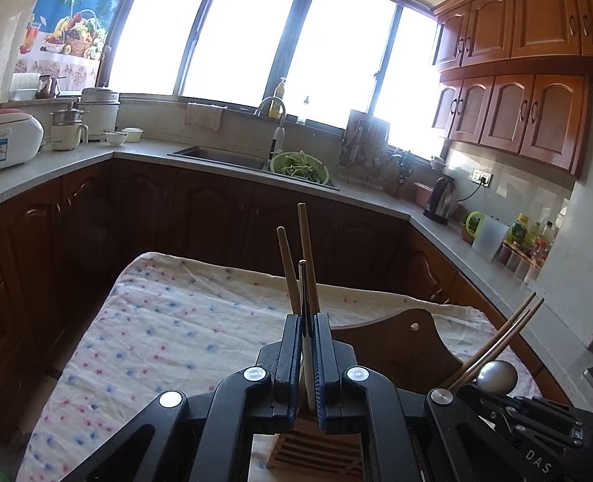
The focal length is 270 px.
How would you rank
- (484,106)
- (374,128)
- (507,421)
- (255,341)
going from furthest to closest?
(374,128) → (484,106) → (255,341) → (507,421)

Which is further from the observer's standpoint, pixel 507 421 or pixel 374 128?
pixel 374 128

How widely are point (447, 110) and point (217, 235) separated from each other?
154.6cm

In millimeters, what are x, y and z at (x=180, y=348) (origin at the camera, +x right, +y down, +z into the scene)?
(-150, 136, 310)

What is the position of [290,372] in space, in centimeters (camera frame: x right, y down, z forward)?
(-0.2, 4.0, 7.8)

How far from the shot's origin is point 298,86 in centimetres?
161.8

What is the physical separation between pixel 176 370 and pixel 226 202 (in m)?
0.954

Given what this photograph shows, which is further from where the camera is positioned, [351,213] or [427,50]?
[427,50]

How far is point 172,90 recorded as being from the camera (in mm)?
1572

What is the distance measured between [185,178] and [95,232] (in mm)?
518

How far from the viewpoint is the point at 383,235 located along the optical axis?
125.2 cm

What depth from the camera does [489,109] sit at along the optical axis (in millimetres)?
1013

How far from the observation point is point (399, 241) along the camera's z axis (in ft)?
4.148

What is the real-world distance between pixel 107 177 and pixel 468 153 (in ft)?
7.042

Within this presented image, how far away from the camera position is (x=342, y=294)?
19.14 inches

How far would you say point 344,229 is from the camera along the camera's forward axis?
1.237 m

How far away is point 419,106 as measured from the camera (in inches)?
66.02
